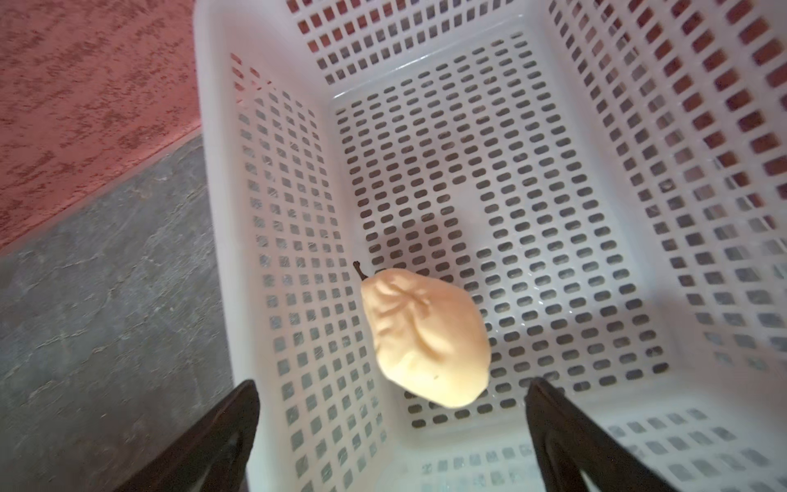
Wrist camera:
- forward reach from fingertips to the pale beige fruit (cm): 4.6
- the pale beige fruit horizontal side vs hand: right
